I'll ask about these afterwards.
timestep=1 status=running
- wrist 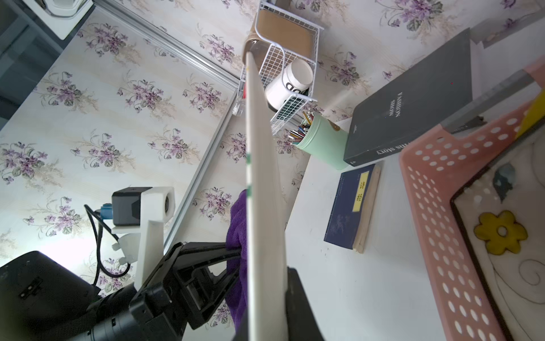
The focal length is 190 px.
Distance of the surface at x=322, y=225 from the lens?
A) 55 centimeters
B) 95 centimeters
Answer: A
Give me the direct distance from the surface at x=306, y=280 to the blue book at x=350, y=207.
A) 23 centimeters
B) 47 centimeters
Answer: A
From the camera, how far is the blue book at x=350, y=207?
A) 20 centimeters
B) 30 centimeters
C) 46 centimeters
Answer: C
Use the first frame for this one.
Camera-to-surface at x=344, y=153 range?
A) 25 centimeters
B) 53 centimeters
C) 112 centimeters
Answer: B
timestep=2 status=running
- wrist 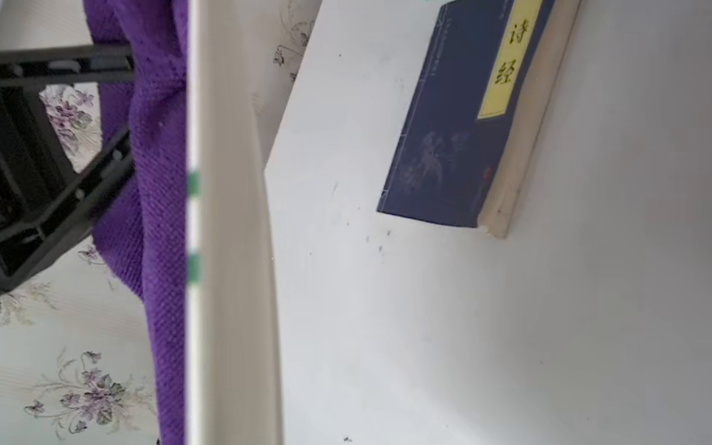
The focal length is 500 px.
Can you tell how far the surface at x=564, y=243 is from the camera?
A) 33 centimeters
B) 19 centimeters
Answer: A
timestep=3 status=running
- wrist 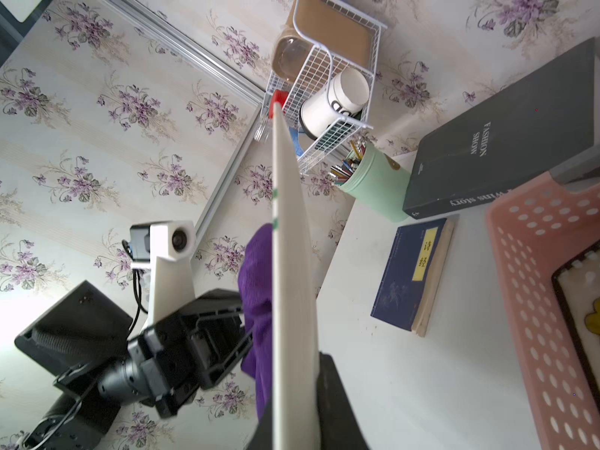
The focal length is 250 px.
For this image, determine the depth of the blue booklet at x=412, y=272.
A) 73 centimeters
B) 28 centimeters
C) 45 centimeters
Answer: C
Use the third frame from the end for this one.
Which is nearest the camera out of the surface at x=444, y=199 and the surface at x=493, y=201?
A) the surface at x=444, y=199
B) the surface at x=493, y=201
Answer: B
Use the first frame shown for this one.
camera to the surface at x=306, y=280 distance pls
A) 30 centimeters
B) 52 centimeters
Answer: B
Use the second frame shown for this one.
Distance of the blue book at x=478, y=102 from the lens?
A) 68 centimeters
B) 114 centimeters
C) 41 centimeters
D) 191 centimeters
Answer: C
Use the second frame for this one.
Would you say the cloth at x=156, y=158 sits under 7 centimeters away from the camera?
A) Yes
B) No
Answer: B
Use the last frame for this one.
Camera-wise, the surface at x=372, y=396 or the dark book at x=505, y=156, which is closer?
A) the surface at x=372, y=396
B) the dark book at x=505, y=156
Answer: B
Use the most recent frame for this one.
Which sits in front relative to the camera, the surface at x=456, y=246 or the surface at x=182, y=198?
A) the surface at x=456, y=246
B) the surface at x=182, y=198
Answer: A
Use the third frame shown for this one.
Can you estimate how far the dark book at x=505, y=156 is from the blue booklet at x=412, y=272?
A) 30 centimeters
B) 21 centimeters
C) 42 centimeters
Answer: B
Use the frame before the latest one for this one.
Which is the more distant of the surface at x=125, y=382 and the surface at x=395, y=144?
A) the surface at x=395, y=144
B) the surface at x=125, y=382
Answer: B
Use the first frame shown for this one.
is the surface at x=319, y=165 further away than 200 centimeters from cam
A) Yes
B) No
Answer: B
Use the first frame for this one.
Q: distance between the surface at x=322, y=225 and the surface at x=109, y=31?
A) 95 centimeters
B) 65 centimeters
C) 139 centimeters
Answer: A
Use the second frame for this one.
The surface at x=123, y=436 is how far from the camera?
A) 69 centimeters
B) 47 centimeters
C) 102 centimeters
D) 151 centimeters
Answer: A
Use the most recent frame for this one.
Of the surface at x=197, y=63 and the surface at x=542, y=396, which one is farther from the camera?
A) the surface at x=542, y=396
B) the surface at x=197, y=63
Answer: B
